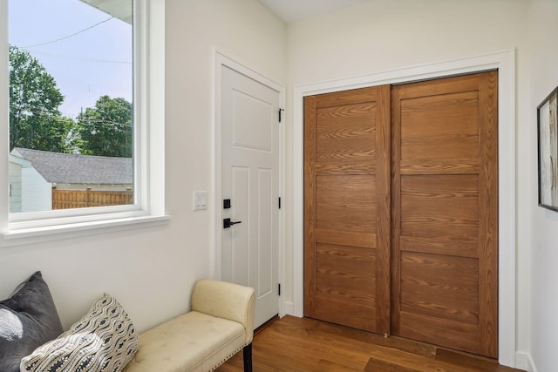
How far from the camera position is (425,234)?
251 cm

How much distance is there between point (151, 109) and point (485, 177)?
7.53 feet

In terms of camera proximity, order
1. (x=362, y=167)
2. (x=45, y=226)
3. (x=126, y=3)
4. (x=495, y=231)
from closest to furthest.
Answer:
(x=45, y=226)
(x=126, y=3)
(x=495, y=231)
(x=362, y=167)

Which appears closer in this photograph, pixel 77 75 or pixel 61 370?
pixel 61 370

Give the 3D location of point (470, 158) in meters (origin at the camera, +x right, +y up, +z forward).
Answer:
(1.39, 0.20, 2.35)

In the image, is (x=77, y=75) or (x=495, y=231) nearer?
(x=77, y=75)

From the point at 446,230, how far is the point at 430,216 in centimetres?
15

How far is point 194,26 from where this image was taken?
2072mm

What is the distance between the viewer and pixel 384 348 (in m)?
2.42

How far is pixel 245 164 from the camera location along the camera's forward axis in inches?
99.3

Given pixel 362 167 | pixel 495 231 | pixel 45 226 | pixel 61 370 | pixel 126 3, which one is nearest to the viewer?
pixel 61 370

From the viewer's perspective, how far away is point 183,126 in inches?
78.8

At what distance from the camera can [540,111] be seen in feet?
6.12

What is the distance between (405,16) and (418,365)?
2.57 meters

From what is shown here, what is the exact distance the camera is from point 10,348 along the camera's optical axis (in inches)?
39.5

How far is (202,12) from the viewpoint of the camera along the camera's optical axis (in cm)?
213

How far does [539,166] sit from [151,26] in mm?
2412

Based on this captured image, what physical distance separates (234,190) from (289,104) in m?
1.09

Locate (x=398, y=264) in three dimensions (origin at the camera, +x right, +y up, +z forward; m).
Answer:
(0.97, -0.64, 2.62)

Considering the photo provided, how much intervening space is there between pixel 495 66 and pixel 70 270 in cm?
283

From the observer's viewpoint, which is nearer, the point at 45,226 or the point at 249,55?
the point at 45,226

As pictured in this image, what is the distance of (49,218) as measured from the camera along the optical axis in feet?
4.87

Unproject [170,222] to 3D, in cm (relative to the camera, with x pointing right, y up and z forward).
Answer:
(-65, -22, 193)
